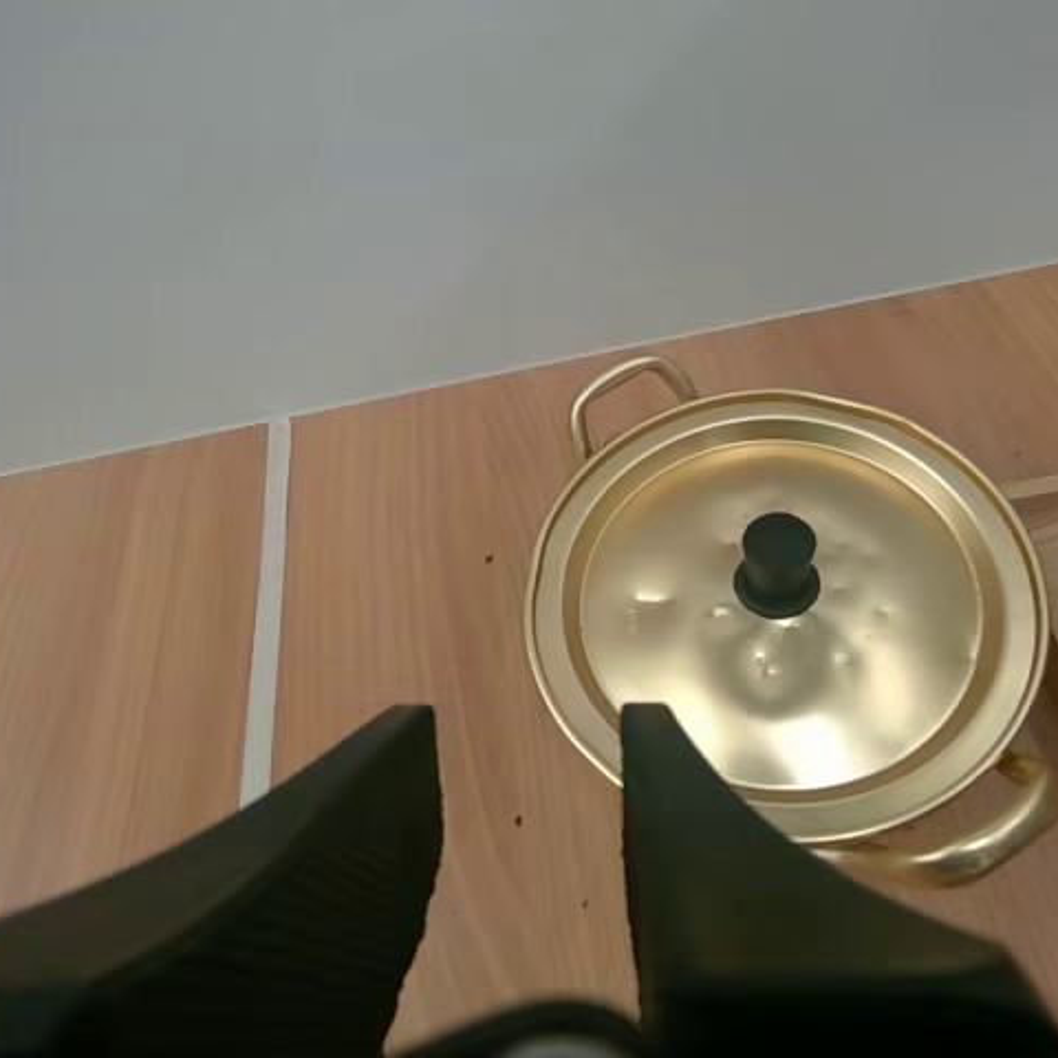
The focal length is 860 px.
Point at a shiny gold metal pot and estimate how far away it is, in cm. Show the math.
Position in the image: (785, 567)
Edge pixels: (537, 558), (1038, 681)
Size in pixels = √((1038 - 537)² + (681 - 558)²) = 516 px
Physical size ≈ 16.5 cm
Distance = focal length × physical size / size in pixels = 860 × 16.5 / 516 = 27.5 cm
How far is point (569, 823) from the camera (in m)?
0.320
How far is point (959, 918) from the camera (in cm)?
28.7
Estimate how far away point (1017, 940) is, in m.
0.281
